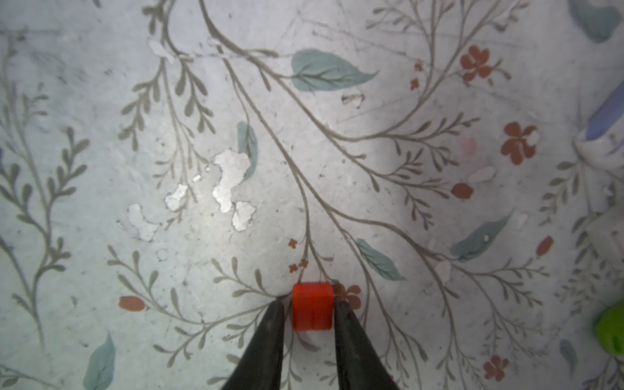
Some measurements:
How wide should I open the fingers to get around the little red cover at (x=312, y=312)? 1.8cm.
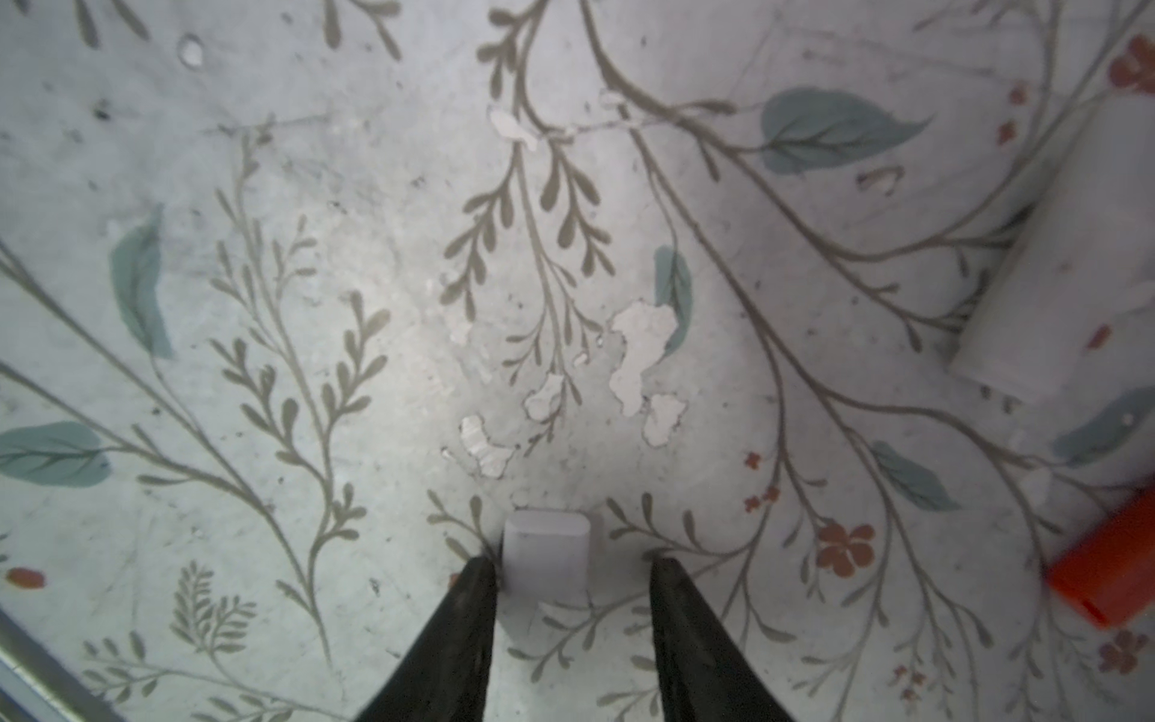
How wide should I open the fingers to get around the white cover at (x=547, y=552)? 2.1cm.
